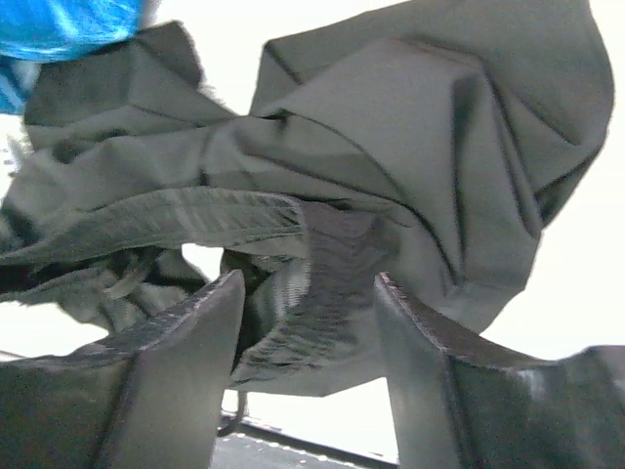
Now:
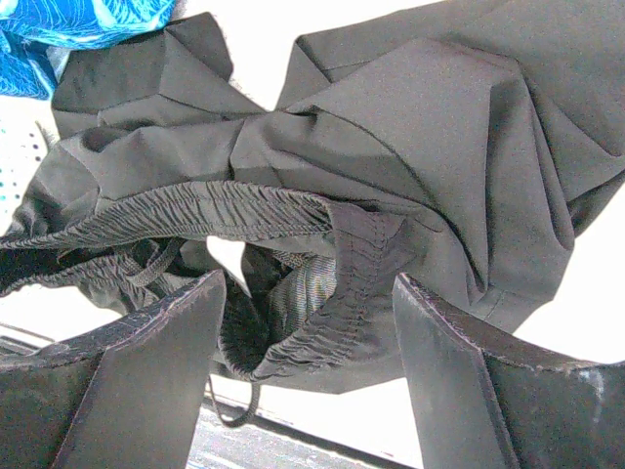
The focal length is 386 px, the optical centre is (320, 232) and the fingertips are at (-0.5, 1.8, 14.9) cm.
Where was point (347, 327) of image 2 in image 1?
[323, 327]
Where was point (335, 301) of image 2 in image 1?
[309, 300]
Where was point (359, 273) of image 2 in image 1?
[332, 271]
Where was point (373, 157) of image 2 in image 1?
[343, 156]
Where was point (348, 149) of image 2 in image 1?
[317, 149]
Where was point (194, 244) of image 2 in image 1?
[170, 253]
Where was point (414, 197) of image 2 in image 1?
[384, 194]
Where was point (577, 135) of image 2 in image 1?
[539, 126]
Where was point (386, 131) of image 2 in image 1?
[354, 130]
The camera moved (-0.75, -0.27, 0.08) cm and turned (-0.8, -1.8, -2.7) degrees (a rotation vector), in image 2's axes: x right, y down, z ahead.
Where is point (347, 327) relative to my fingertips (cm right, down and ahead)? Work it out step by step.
In image 1: (323, 327)
Lens distortion: small
Without the rotation = (323, 327) rotated by (0.8, 1.8, 2.7) degrees = (331, 322)
Parallax in x = 331 - 347 = -16 px
Pixels from centre = 331 - 320 = 11 px
Depth = (focal length * move right - pixels from centre * move ahead) / parallax = (386 * (-0.75) - 11 * 0.08) / (-16) = (-289.5 - 0.88) / (-16) = -290.38 / (-16) = 18.1 cm
Right of the camera = (x - centre x) * depth / focal length = (347 - 320) * 18.1 / 386 = 1.3 cm
Down from the camera = (y - centre y) * depth / focal length = (327 - 232) * 18.1 / 386 = 4.5 cm
Offset = (right, down, depth) - fingertips = (1.3, 4.5, 18.1) - (-0.5, 1.8, 14.9) = (1.8, 2.7, 3.2) cm
Is that point where the fingertips would close? no
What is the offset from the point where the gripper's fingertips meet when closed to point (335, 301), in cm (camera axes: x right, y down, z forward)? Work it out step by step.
In image 1: (309, 300)
Lens distortion: small
Without the rotation = (309, 300) rotated by (0.8, 1.8, 2.7) degrees = (318, 294)
Parallax in x = 318 - 335 = -17 px
Pixels from centre = 318 - 320 = -2 px
Depth = (focal length * move right - pixels from centre * move ahead) / parallax = (386 * (-0.75) - (-2) * 0.08) / (-17) = (-289.5 - (-0.16)) / (-17) = -289.34 / (-17) = 17.0 cm
Right of the camera = (x - centre x) * depth / focal length = (335 - 320) * 17.0 / 386 = 0.7 cm
Down from the camera = (y - centre y) * depth / focal length = (301 - 232) * 17.0 / 386 = 3.0 cm
Offset = (right, down, depth) - fingertips = (0.7, 3.0, 17.0) - (-0.5, 1.8, 14.9) = (1.2, 1.2, 2.1) cm
Is that point where the fingertips would close? no
